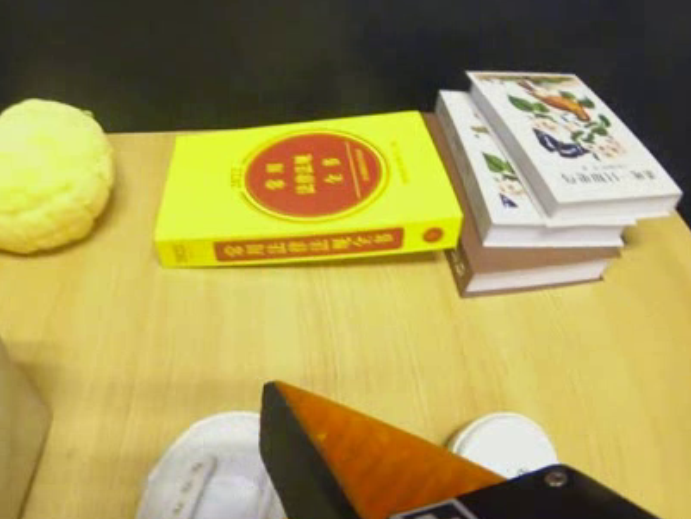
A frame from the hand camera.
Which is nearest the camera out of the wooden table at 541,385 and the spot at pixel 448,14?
The nearer one is the wooden table at 541,385.

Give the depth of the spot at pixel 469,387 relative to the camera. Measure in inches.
Roughly 17.1 in from the viewpoint.

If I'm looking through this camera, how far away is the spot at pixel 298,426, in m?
Its depth is about 0.134 m.

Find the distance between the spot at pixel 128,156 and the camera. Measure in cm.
About 61.2 cm.

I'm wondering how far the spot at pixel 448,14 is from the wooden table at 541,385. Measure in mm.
approx 490 mm

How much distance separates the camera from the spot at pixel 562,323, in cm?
Close to 49.1 cm.

